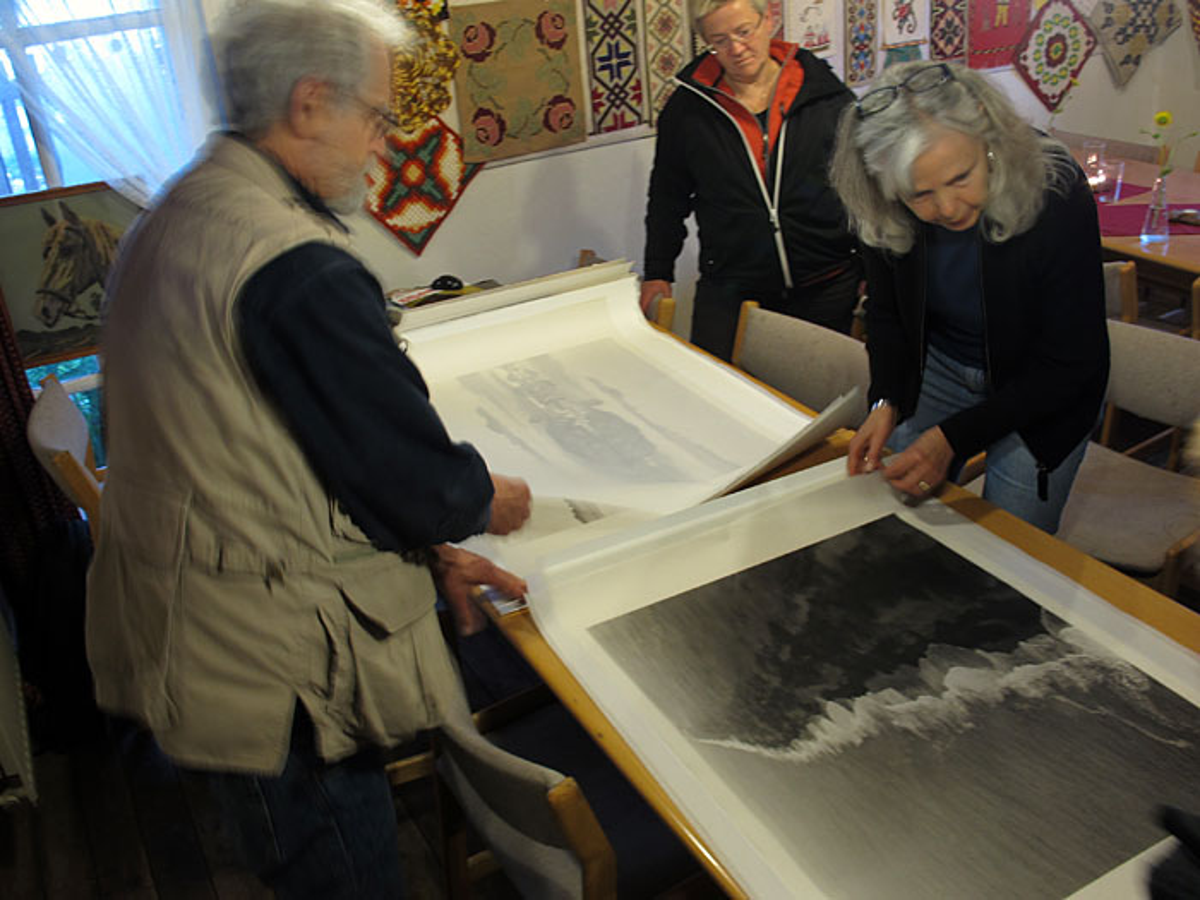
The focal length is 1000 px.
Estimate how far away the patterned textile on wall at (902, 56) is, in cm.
401.2
